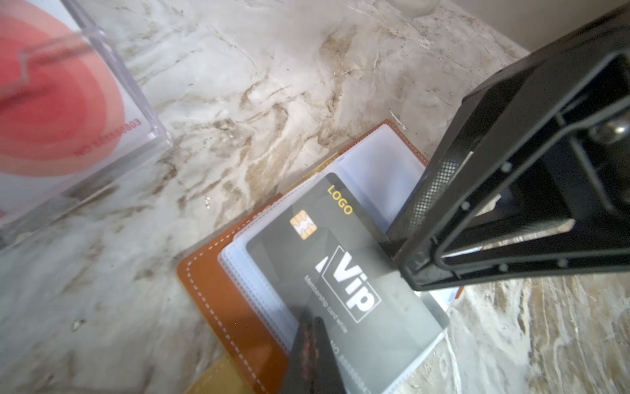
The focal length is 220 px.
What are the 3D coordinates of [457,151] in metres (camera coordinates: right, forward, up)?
(0.065, 0.098, 0.023)

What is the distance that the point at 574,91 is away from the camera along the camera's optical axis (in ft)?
0.19

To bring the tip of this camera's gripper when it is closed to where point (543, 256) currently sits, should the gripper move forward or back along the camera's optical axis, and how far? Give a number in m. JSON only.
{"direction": "back", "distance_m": 0.021}

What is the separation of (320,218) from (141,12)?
0.541 feet

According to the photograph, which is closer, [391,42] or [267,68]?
[267,68]

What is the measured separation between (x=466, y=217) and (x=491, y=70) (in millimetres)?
247

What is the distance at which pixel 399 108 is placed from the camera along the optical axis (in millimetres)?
174

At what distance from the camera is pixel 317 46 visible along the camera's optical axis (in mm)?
172

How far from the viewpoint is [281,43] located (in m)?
0.16

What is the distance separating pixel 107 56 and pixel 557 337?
0.920 ft

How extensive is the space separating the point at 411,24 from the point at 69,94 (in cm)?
26.6

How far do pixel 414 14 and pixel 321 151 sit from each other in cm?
20.0

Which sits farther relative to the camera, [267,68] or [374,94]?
[374,94]

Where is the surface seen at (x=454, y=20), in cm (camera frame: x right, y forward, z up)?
(15.8, 24.5, 19.2)

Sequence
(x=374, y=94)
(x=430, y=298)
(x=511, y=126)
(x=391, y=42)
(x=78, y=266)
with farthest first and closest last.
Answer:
1. (x=391, y=42)
2. (x=374, y=94)
3. (x=430, y=298)
4. (x=78, y=266)
5. (x=511, y=126)

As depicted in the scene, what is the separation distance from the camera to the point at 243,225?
10.9cm

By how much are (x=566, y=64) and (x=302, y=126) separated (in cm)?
11.2

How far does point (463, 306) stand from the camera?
13.2cm

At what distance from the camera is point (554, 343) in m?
0.14

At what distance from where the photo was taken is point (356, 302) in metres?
0.10

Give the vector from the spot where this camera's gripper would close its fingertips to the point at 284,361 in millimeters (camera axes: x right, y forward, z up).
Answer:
(-11, 0, -10)

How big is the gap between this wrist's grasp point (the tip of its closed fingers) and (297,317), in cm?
0.9

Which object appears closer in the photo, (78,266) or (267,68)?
(78,266)

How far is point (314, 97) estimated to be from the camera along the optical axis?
154 millimetres

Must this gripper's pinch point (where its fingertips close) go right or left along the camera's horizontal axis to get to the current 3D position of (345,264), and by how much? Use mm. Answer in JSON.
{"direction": "right", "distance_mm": 17}

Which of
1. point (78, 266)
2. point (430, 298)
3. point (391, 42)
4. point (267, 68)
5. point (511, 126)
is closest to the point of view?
point (511, 126)

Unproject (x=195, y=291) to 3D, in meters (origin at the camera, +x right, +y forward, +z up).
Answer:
(-0.049, 0.095, -0.034)
